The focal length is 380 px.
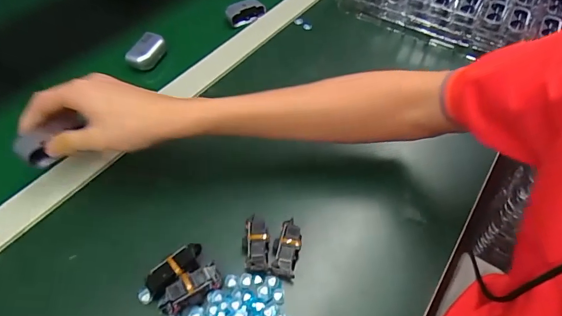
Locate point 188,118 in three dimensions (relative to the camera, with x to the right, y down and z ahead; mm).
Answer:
(-81, -35, 346)

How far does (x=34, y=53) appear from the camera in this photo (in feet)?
2.42

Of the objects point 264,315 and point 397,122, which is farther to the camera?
point 397,122

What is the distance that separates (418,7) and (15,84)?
28.16 inches

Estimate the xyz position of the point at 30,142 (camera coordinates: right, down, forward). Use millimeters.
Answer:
(-225, -14, 365)

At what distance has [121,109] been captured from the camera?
345mm

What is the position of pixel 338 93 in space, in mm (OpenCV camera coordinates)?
(56, -61, 355)

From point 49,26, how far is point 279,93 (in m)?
0.59

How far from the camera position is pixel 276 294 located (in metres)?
0.34

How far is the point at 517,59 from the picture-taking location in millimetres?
264

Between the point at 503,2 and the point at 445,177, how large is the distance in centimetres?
27.7

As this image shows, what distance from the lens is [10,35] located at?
2.320ft

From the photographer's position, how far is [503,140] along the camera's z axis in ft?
0.92

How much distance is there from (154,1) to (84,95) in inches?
21.15

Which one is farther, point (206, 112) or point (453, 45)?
point (453, 45)

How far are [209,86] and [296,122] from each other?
7.19 inches

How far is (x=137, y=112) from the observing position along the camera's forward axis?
1.119 ft

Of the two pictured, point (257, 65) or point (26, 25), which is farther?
point (26, 25)

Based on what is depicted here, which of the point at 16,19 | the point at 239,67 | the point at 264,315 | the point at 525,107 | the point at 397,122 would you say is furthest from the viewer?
the point at 16,19

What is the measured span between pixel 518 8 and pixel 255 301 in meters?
0.54

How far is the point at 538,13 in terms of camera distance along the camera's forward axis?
51.4cm

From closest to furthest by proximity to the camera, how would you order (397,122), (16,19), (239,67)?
(397,122), (239,67), (16,19)

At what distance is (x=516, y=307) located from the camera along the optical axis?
303 mm
